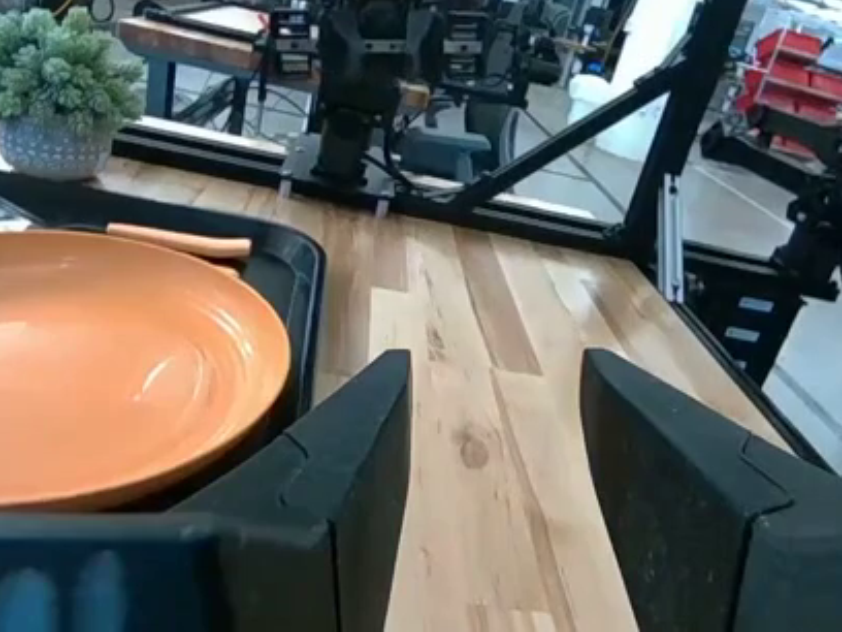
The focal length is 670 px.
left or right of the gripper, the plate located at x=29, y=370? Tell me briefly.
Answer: For the plate located at x=29, y=370, it's left.
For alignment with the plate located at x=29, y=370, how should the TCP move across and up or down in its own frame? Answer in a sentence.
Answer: It's 23.8 cm to the left and 12.3 cm down in the gripper's frame.
